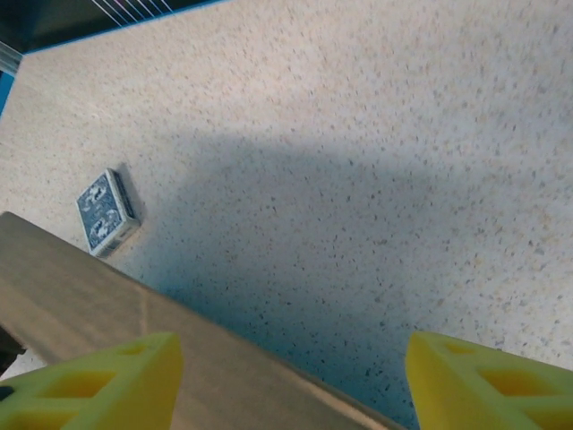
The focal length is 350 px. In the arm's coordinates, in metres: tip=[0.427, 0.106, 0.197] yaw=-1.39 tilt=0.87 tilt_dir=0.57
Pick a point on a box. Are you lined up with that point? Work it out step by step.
Box: pixel (110, 221)
Where the gripper would land, going straight down: (399, 340)
Offset right in the image ≈ -0.297 m
Offset up in the image ≈ 0.127 m
Image right, in the arm's axes = (cos(yaw), sin(yaw)) = (cos(-1.39), sin(-1.39)) = (0.180, -0.984)
Image up, in the arm's axes = (-sin(yaw), cos(yaw)) = (0.984, 0.180)
Move = offset right × image right + offset up × image up = -0.297 × (0.180, -0.984) + 0.127 × (0.984, 0.180) = (0.072, 0.315) m
New position = tip + move = (0.427, 0.106) + (0.072, 0.315) = (0.499, 0.421) m
Length of the move = √(0.072² + 0.315²) = 0.323 m
Lined up (within 0.02 m)? 0.323 ≥ 0.02, so no
